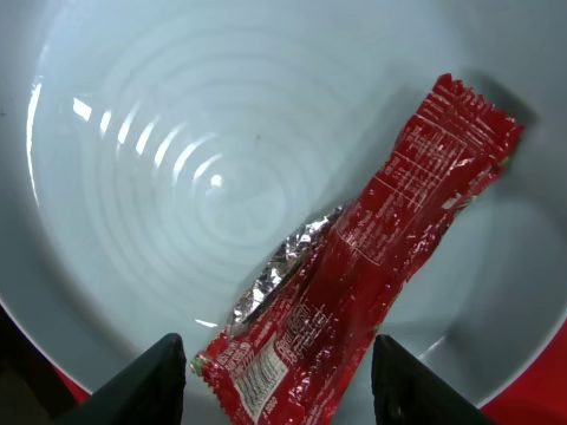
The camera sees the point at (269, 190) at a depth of 0.121 meters.
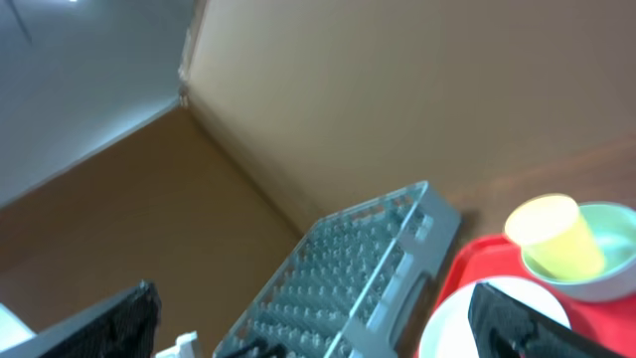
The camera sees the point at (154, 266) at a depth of 0.922 meters.
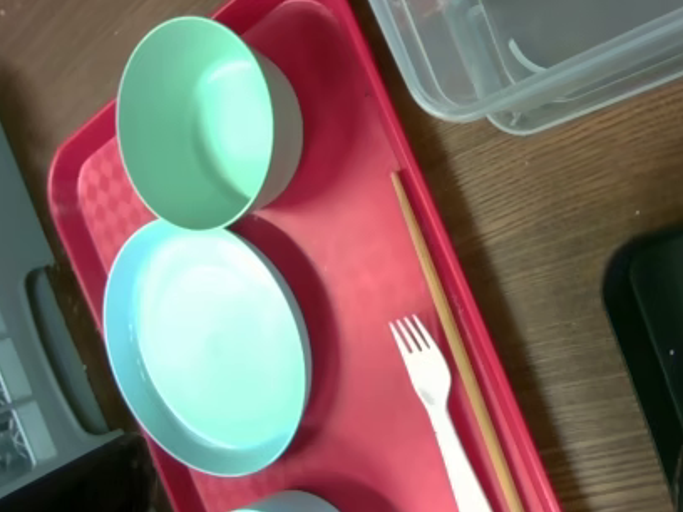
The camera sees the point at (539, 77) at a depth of 0.166 meters.
